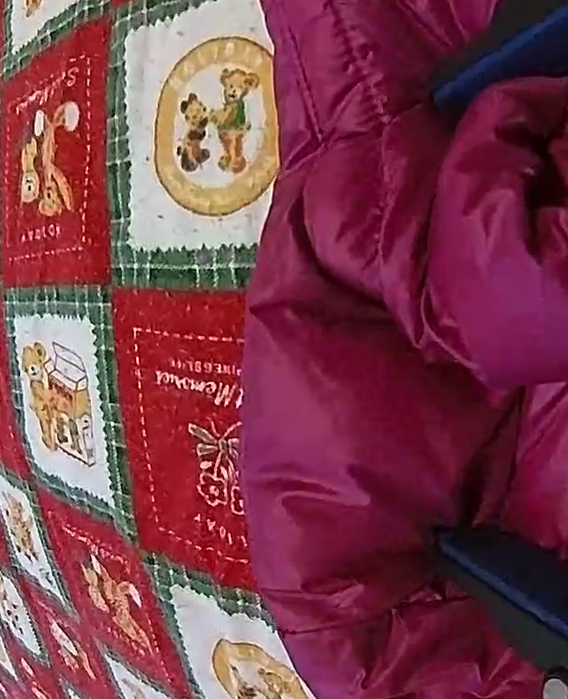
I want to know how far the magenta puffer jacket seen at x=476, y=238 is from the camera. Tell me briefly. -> About 7.6 cm from the camera.
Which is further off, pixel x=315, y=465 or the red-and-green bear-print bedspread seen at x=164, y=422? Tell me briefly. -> The red-and-green bear-print bedspread seen at x=164, y=422, I'd say.
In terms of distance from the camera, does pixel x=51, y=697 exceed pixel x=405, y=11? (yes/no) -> yes
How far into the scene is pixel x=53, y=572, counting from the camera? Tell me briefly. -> Pixel x=53, y=572 sits about 28.4 cm away.
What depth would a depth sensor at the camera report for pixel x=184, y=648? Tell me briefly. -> It's 21.2 cm away.
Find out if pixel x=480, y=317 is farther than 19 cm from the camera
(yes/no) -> no
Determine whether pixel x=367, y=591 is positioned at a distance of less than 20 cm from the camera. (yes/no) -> yes
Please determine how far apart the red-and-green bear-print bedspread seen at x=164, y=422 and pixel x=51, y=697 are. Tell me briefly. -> 38.2 cm or so.
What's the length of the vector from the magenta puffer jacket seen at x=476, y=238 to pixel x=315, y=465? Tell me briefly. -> It's about 4.8 cm.
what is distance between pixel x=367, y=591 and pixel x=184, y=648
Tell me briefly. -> About 14.6 cm, straight-line.
